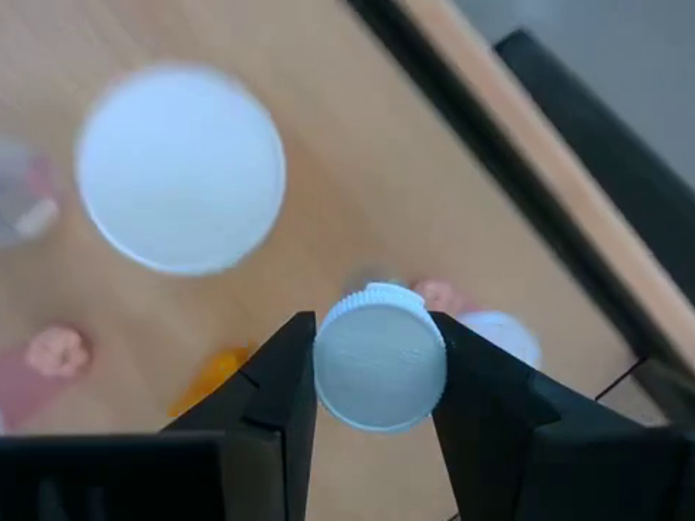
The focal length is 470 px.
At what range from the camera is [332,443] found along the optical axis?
185 mm

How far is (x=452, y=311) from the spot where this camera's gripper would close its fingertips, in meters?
0.072

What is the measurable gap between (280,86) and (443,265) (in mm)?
88

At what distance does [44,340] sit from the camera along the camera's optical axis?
170mm

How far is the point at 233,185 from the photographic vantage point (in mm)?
104

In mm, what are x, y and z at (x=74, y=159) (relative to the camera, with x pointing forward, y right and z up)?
(162, -97, 36)

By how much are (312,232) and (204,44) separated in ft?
0.246

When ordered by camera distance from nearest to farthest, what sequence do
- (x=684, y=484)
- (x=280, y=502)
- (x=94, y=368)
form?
(x=684, y=484)
(x=280, y=502)
(x=94, y=368)

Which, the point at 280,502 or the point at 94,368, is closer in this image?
the point at 280,502

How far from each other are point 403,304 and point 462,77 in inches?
4.47

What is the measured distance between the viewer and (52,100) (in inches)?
6.25

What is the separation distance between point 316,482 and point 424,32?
17.7 centimetres

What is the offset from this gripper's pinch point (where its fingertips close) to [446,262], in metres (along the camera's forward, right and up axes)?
(0.067, 0.029, 0.018)

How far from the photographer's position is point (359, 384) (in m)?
0.092

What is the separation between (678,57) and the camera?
0.666 m

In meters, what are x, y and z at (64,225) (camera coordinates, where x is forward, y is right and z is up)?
(0.165, -0.102, 0.013)

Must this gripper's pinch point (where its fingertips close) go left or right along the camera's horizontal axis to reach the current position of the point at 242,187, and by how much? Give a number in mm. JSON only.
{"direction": "left", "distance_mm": 32}

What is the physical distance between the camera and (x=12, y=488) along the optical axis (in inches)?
1.29

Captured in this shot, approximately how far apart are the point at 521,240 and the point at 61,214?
0.170 m

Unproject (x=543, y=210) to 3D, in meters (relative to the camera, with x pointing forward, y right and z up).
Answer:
(0.182, 0.076, 0.019)

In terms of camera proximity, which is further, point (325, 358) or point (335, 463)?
point (335, 463)

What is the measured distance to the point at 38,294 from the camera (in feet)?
0.551

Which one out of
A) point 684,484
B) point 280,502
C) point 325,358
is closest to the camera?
point 684,484

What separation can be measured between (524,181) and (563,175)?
14mm

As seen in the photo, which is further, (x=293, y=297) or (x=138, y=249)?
(x=293, y=297)

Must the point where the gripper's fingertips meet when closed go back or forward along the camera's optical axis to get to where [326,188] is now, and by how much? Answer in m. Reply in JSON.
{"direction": "forward", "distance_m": 0.060}

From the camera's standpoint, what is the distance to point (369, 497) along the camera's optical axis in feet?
0.621
